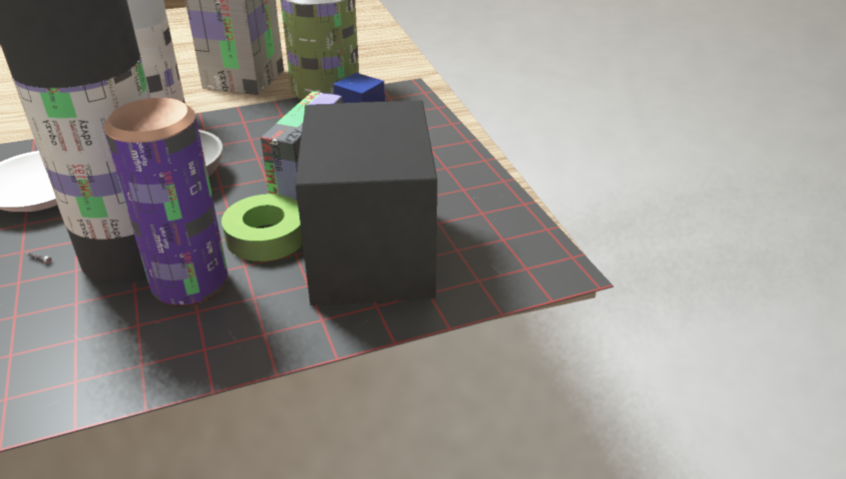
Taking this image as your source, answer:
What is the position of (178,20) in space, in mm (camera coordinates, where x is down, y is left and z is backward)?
(-291, 325, -949)

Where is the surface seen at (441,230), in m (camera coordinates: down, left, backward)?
(-0.007, -0.015, -0.564)

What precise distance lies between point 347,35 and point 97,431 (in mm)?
875

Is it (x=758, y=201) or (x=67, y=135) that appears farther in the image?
(x=758, y=201)

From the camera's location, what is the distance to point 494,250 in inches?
21.33

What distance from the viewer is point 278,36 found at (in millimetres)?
790

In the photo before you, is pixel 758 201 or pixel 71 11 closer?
pixel 71 11

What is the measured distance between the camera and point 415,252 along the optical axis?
47.1 centimetres

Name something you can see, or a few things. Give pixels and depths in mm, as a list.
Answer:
- box (367, 203): 445 mm

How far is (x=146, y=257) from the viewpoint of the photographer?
1.535 ft

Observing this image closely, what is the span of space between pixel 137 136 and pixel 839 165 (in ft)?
6.587

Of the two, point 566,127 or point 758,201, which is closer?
point 758,201

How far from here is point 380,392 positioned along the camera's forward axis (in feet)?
4.222

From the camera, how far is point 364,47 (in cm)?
87.4

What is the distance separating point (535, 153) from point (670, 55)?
35.91 inches

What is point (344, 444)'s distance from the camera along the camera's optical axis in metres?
1.196

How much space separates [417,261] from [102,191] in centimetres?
21.0

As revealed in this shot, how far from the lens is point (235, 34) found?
728 millimetres
